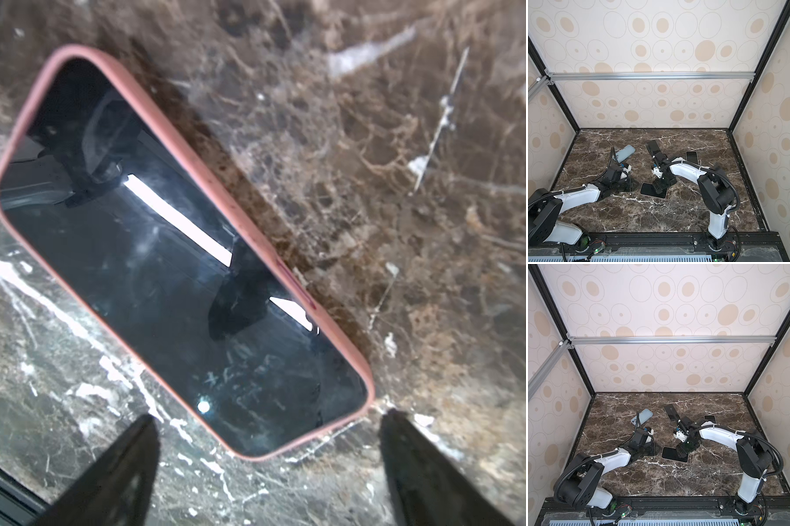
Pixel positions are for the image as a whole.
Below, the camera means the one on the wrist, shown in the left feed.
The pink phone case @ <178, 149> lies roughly 87 mm from the fingertips.
